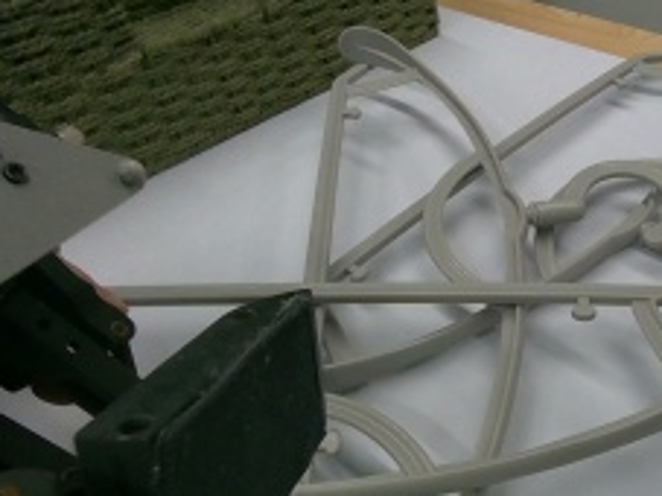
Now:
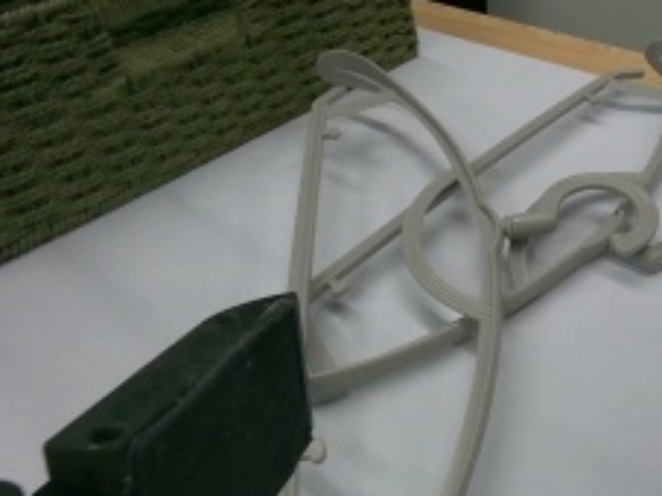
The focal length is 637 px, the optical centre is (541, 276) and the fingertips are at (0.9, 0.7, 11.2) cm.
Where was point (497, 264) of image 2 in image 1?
[522, 252]
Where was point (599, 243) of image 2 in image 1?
[628, 233]
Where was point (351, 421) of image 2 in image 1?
[370, 413]
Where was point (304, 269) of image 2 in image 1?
[323, 254]
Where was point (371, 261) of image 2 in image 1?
[392, 246]
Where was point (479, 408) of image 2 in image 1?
[501, 403]
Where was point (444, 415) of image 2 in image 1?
[465, 410]
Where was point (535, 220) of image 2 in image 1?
[561, 208]
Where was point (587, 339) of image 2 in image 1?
[615, 333]
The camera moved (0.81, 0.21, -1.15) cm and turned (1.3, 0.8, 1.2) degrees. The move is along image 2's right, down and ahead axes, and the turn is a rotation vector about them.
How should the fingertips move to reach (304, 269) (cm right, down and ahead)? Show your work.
In image 1: (323, 254)
Lens distortion: small
Without the rotation = (323, 254) rotated by (-1.3, -0.8, -1.2) degrees = (313, 273)
Disparity in x = 313 − 304 = 9 px, too small to triangulate
Estimated depth ≈ 33.2 cm
Right of the camera = (x − centre x) × depth / focal length = (304 − 541) × 33.2 / 637 = -12.4 cm
Down from the camera = (y − centre y) × depth / focal length = (269 − 276) × 33.2 / 637 = -0.4 cm
Offset = (right, down, depth) − fingertips = (-12.4, -0.4, 33.2) − (0.9, 0.7, 11.2) = (-13.3, -1.1, 22.0) cm
Between the fingers? no
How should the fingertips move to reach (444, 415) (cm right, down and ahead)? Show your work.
In image 1: (465, 410)
Lens distortion: small
Without the rotation = (465, 410) rotated by (-1.3, -0.8, -1.2) degrees = (459, 427)
Disparity in x = 459 − 444 = 15 px
Pixels from centre = 459 − 541 = -82 px
Depth = (focal length × move right − pixels from centre × move ahead) / disparity = (637 × 0.81 − (-82) × (-1.15)) / 15 = (515.97 − 94.3) / 15 = 421.67 / 15 = 28.1 cm
Right of the camera = (x − centre x) × depth / focal length = (444 − 541) × 28.1 / 637 = -4.3 cm
Down from the camera = (y − centre y) × depth / focal length = (415 − 276) × 28.1 / 637 = 6.1 cm
Offset = (right, down, depth) − fingertips = (-4.3, 6.1, 28.1) − (0.9, 0.7, 11.2) = (-5.2, 5.4, 16.9) cm
Between the fingers? no
